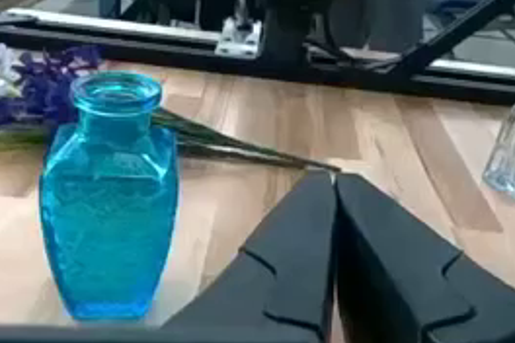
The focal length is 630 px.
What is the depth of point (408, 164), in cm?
58.8
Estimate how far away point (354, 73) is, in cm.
77.1
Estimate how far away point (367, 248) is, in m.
0.079
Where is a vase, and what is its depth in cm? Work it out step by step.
Location: (110, 168)
Opposite edges: (39, 195), (176, 195)
Size in the image = 176 - 39 = 137 px
Physical size ≈ 6.5 cm
Distance = focal length · physical size / size in the image = 630 · 6.5 / 137 = 29.9 cm
